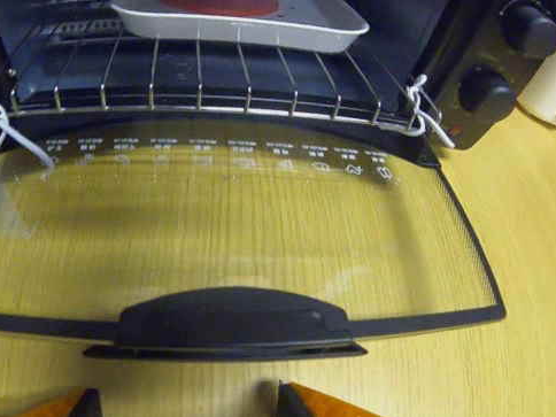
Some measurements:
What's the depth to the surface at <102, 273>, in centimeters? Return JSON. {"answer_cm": 16.3}
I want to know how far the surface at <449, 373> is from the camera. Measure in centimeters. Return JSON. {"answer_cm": 17.8}
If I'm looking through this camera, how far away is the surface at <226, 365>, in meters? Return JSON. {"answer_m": 0.154}
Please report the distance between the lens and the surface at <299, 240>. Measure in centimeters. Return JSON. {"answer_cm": 20.0}
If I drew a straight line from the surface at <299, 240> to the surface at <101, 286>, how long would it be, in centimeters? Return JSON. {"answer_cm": 10.5}
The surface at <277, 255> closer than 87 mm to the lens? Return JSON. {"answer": false}
